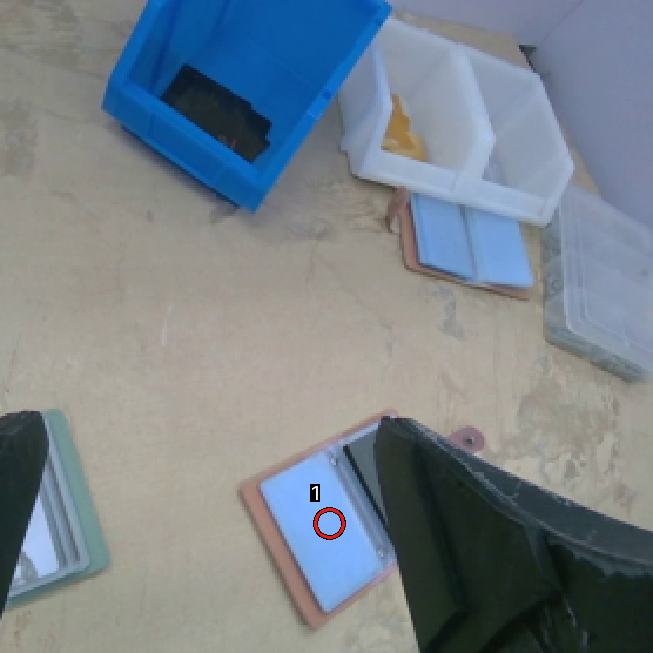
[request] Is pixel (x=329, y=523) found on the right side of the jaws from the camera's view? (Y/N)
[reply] Y
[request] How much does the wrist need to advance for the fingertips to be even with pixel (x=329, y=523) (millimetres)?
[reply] 95
